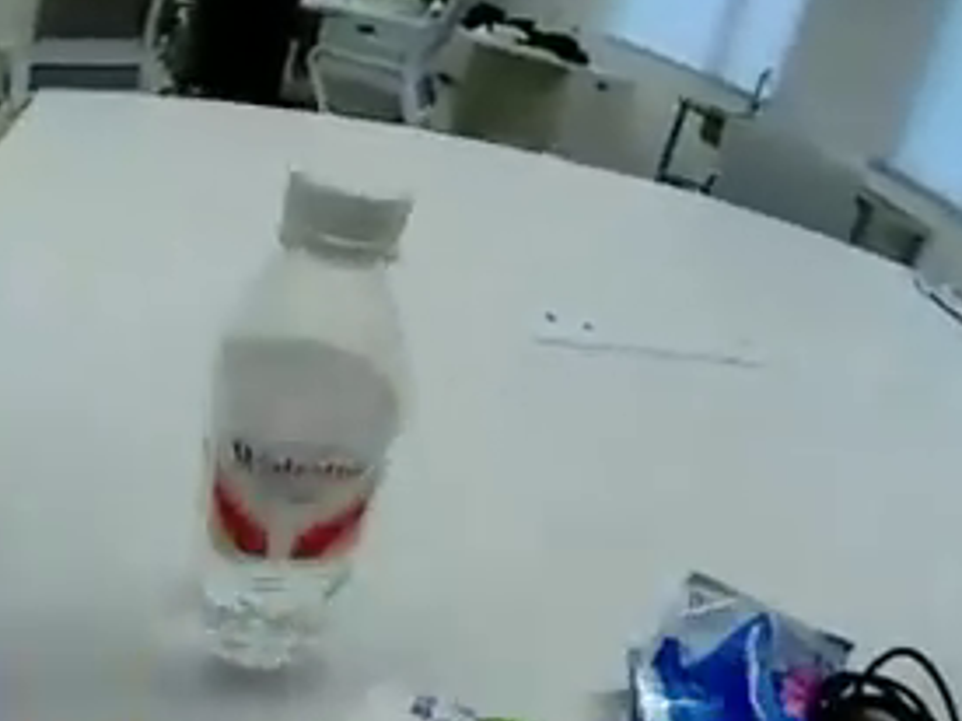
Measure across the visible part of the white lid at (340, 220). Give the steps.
True size ≈ 2.9 cm
Endpoints: (286, 208), (402, 235)
Size in the image = √((402 - 286)² + (235 - 208)²) = 119 px
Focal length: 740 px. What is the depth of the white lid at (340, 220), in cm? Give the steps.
Depth = focal length · true size / size in the image = 740 · 2.9 / 119 = 18.0 cm
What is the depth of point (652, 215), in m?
0.960
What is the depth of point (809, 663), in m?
0.292
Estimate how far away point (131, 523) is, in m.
0.298
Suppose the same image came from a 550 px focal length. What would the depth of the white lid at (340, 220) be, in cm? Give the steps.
Depth = focal length · true size / size in the image = 550 · 2.9 / 119 = 13.4 cm
